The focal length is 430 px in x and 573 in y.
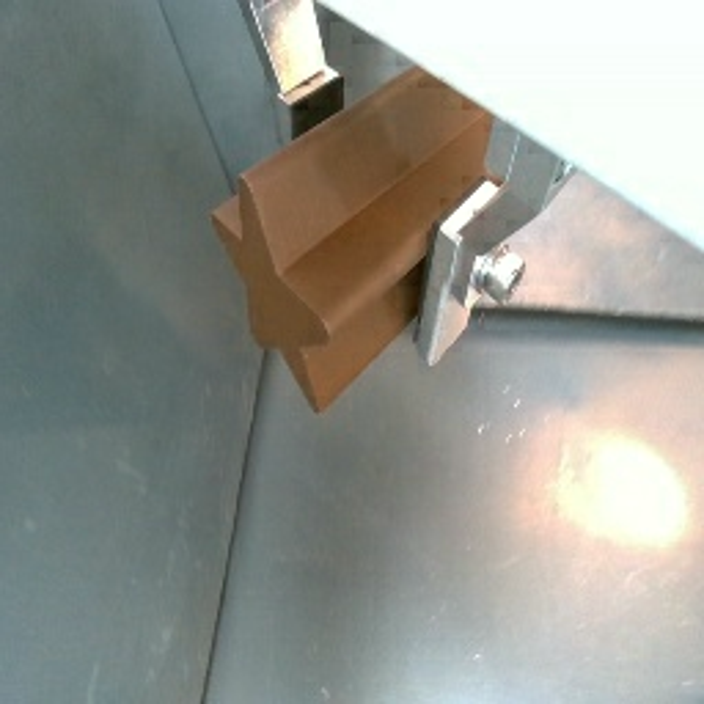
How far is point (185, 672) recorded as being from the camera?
146 mm

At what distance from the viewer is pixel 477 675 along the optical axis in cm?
16.0

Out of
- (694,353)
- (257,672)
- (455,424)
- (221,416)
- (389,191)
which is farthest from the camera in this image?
(694,353)

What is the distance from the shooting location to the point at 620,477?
0.20 m

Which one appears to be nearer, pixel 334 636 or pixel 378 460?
pixel 334 636

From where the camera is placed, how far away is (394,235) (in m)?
0.12

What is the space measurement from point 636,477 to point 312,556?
15.3 cm

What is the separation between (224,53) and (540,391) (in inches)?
8.36

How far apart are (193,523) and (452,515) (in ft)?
0.35

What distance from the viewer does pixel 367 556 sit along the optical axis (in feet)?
0.59

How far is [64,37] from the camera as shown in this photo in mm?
173

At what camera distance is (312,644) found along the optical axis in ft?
0.54

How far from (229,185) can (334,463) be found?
125 millimetres

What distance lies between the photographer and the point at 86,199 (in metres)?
0.16

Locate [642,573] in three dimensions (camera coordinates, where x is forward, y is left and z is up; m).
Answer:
(0.179, -0.125, -0.069)

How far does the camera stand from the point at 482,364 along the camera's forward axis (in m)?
0.23

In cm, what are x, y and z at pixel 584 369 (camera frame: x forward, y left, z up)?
(22.9, -12.9, -0.6)

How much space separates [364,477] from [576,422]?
0.357ft

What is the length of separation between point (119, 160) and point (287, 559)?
143mm

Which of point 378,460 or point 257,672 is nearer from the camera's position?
point 257,672

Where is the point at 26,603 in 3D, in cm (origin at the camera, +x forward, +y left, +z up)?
(11.7, 8.7, -5.1)

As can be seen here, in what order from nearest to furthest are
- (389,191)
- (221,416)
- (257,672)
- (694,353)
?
(389,191) → (257,672) → (221,416) → (694,353)

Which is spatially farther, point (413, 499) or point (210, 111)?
point (210, 111)
